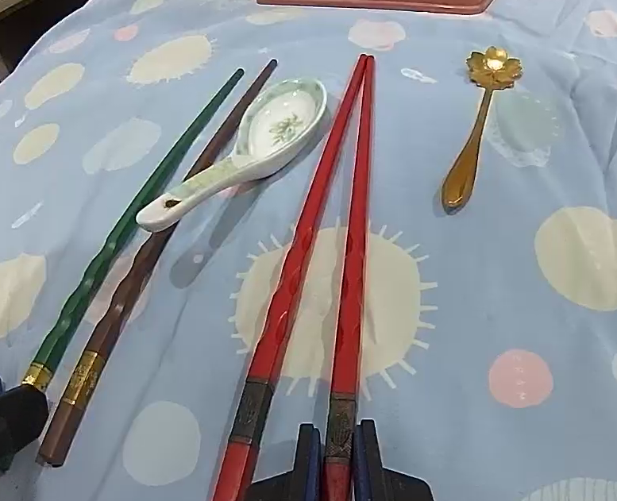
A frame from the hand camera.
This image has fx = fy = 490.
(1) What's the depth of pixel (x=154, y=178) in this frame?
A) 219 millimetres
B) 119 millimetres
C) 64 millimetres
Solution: A
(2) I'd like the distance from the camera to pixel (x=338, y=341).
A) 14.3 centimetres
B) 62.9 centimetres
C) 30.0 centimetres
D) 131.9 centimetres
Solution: A
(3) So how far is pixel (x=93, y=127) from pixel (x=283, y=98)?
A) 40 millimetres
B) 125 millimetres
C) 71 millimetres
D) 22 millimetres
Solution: B
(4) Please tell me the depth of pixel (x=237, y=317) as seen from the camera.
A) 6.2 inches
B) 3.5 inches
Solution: A
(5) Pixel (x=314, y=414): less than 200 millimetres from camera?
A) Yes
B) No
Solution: A
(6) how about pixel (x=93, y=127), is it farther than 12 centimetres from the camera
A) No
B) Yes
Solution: B
